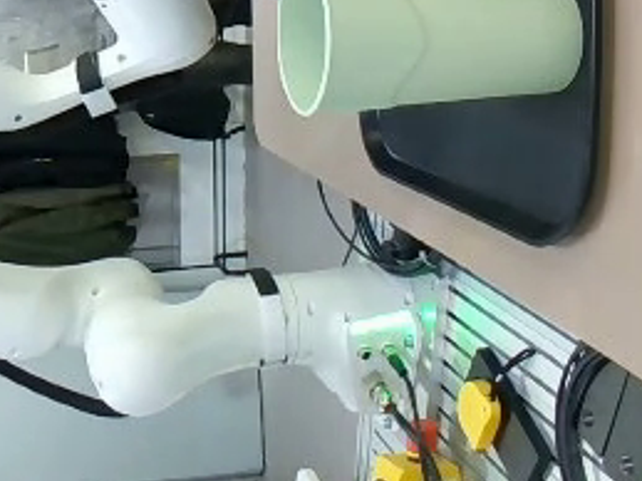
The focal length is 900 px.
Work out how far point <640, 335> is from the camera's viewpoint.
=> 46.8 cm
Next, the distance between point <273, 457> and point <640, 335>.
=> 414.7 cm
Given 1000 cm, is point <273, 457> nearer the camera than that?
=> Yes
